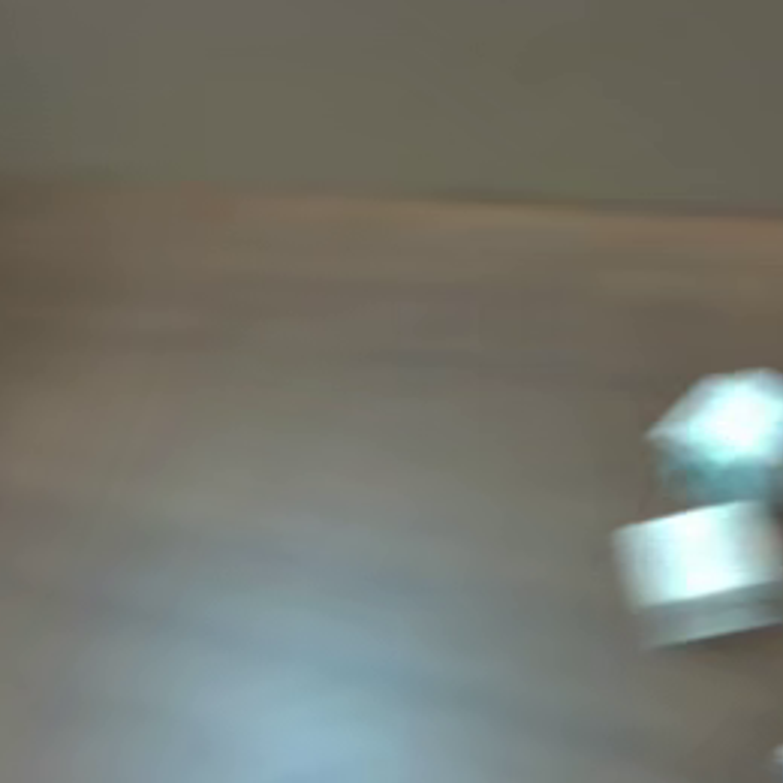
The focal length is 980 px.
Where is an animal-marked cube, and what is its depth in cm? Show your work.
Pixel: (703, 558)
Edge pixels: (690, 510), (715, 634)
Span in the image = √((715 - 690)² + (634 - 510)²) = 126 px
Real span ≈ 3.9 cm
Depth = focal length · real span / span in the image = 980 · 3.9 / 126 = 30.3 cm
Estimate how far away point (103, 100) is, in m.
0.513
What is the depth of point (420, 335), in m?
0.421
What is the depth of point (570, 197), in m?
0.428
